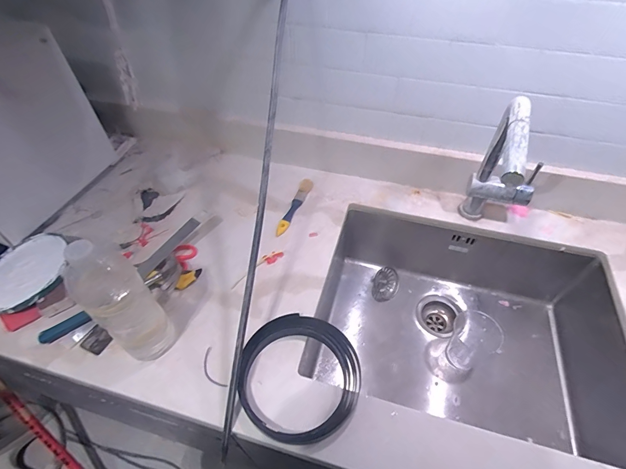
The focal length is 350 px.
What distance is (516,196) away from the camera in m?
0.71

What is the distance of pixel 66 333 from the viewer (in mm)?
613

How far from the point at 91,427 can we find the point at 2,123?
1.09 metres

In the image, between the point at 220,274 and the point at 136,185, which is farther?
the point at 136,185

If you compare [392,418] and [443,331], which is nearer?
[392,418]

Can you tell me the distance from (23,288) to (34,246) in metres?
0.11

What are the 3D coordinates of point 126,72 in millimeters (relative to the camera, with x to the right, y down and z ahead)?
(-302, -264, 571)

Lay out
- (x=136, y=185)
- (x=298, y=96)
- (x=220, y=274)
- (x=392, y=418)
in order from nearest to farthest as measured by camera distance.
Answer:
(x=392, y=418) → (x=220, y=274) → (x=298, y=96) → (x=136, y=185)

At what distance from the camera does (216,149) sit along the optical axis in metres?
0.93

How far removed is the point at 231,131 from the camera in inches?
35.88

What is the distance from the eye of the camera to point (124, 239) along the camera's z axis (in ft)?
2.51

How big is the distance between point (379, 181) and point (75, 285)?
655mm

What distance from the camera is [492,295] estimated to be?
0.91 metres

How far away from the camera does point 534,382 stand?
2.564ft

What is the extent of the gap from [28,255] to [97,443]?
0.93m

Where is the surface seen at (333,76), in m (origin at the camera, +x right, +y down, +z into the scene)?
(0.043, -0.326, 0.724)

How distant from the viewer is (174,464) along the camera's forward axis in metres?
1.21

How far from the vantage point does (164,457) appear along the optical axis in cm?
122.5

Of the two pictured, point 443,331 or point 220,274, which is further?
point 443,331

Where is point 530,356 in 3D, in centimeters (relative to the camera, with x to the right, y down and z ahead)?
(50.4, 28.3, 81.3)

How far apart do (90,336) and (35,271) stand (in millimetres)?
185

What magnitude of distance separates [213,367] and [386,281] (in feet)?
1.62

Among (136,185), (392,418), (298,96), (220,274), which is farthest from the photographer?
(136,185)
